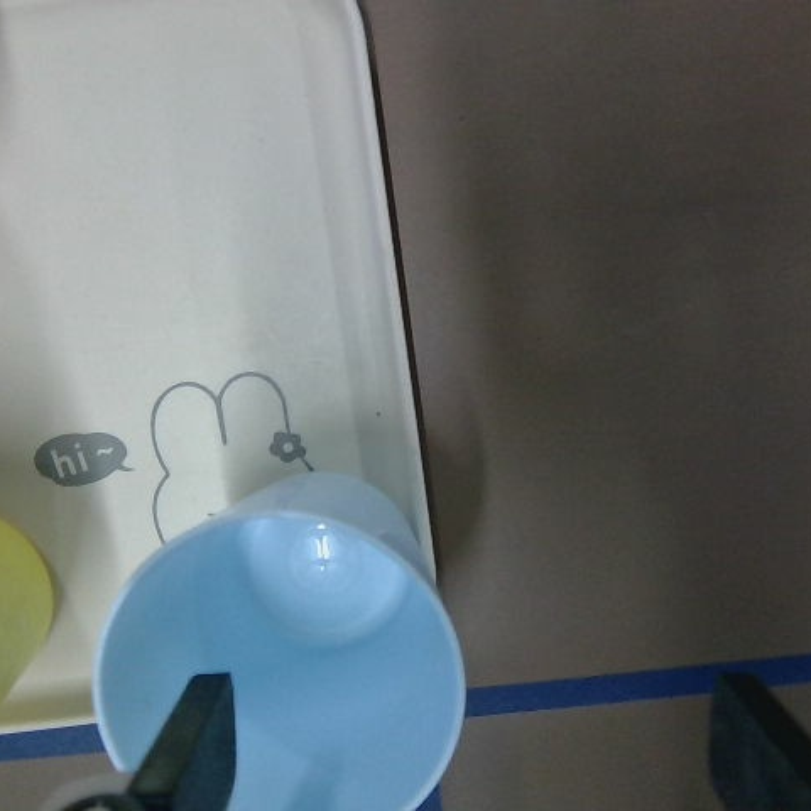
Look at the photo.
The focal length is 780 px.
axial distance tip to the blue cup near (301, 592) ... 86 millimetres
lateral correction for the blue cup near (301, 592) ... Left
